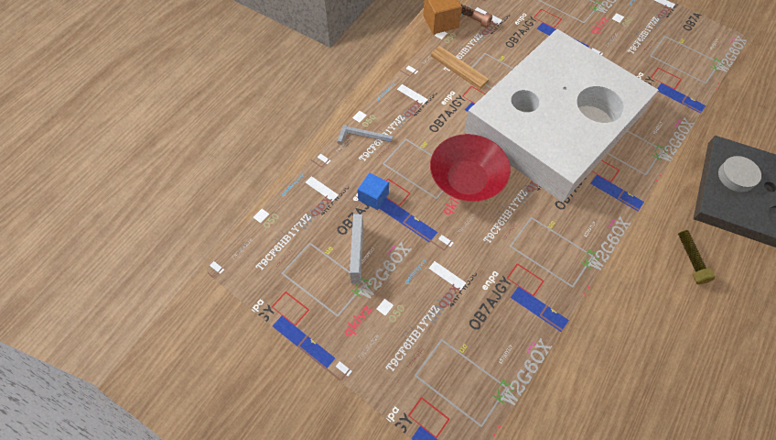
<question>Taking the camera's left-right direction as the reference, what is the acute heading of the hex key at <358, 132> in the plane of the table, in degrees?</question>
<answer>14</answer>
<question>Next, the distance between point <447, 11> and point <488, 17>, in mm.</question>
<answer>61</answer>
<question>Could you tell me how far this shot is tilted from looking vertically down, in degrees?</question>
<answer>28</answer>
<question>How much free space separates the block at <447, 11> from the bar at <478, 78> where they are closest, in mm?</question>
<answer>27</answer>
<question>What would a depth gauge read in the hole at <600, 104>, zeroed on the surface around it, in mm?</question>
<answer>37</answer>
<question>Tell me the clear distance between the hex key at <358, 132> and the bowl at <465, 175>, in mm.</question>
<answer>61</answer>
